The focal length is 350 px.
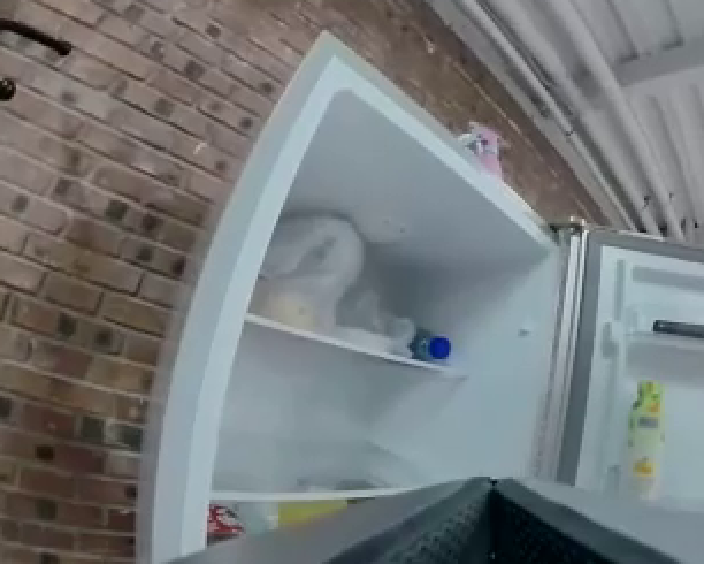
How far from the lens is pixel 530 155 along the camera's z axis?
142.2cm

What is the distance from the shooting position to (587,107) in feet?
4.072

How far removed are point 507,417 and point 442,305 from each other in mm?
266

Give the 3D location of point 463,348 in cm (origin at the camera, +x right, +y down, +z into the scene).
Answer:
(19.4, 12.0, 59.4)

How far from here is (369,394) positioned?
78.9cm

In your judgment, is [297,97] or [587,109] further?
[587,109]

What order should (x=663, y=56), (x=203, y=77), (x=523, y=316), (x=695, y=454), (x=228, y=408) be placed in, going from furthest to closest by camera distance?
1. (x=663, y=56)
2. (x=203, y=77)
3. (x=228, y=408)
4. (x=523, y=316)
5. (x=695, y=454)

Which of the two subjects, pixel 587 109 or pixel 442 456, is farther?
pixel 587 109

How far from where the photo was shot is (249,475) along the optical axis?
64.3cm

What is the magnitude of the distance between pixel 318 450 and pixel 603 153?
182.2 centimetres

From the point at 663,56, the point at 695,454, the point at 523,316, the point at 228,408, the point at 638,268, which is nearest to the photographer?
the point at 695,454

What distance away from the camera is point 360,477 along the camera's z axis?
2.409 ft

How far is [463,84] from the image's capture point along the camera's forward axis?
120.6 centimetres

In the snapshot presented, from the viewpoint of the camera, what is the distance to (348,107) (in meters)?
0.346

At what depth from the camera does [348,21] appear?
37.51 inches

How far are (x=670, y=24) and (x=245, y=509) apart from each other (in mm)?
2239

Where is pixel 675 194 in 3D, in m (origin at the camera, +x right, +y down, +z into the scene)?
(2.273, -0.745, 1.785)

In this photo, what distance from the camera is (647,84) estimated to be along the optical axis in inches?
43.17

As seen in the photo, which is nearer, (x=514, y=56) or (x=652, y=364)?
(x=652, y=364)

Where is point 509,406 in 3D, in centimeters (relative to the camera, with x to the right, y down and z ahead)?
(23.3, 19.4, 47.6)

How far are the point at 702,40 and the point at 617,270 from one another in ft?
5.331

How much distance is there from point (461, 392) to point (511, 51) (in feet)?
4.269

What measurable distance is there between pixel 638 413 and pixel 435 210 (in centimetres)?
38.9
